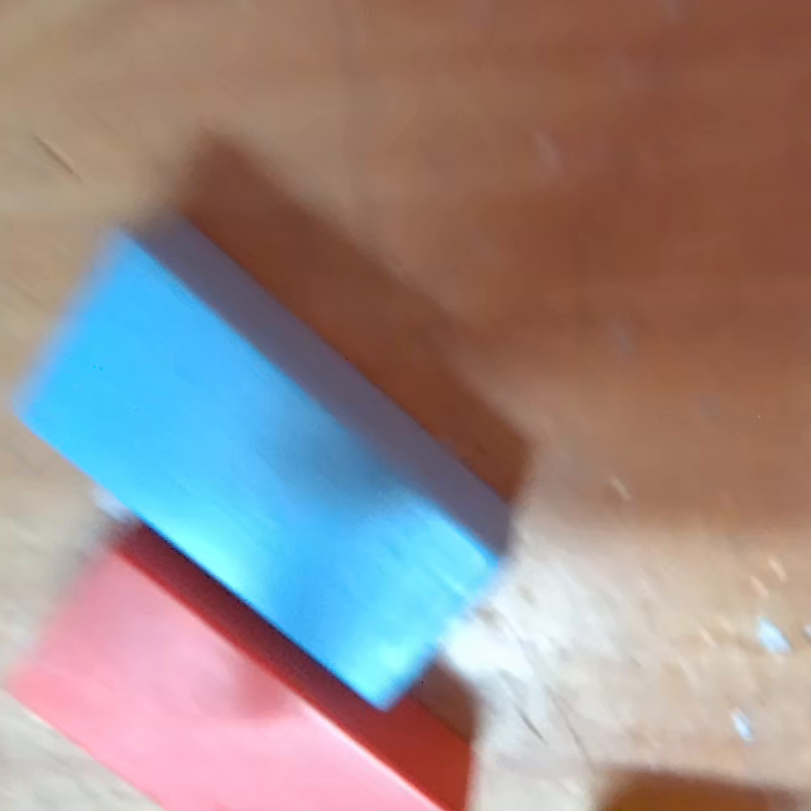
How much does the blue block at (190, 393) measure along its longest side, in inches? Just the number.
2

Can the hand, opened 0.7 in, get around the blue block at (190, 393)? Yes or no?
no

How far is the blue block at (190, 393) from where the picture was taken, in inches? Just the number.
4

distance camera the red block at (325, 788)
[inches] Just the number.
5

